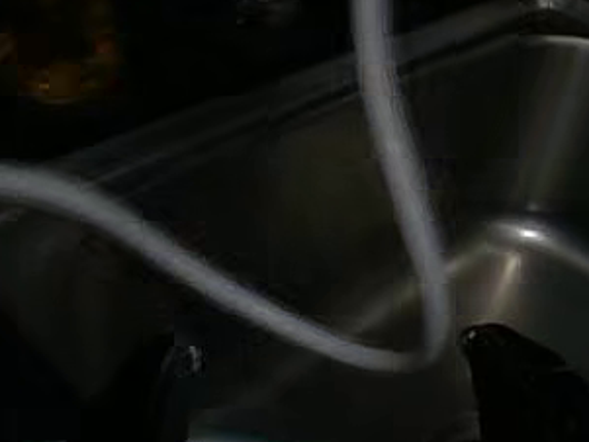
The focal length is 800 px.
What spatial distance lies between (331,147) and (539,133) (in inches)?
8.43

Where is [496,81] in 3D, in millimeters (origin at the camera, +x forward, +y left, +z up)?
(586, -146, 101)

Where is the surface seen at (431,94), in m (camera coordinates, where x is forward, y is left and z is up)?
(0.543, -0.092, 0.084)

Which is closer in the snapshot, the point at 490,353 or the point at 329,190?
the point at 490,353

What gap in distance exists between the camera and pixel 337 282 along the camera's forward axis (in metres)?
0.567

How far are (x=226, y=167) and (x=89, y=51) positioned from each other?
9.3cm

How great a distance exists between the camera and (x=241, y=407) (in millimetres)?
496

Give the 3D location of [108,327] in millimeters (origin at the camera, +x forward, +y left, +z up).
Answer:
(374, 88, -51)

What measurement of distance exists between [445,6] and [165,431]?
0.519 m

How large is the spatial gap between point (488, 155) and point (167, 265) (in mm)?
329

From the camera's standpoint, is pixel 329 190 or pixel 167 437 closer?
pixel 167 437

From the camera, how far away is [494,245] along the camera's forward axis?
658mm

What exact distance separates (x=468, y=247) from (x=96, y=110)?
0.358m

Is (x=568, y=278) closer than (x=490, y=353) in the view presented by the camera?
No

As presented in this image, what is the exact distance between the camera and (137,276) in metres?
0.380

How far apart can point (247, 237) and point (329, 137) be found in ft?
0.265

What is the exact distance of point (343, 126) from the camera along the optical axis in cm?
49.4

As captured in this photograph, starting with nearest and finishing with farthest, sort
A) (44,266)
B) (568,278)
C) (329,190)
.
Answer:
(44,266) < (329,190) < (568,278)

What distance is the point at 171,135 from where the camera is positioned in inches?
16.13

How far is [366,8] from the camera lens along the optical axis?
0.323 meters

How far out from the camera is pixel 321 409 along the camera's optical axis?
52.6cm

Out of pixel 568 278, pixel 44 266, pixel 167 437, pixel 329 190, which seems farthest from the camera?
pixel 568 278

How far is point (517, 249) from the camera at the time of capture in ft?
2.162
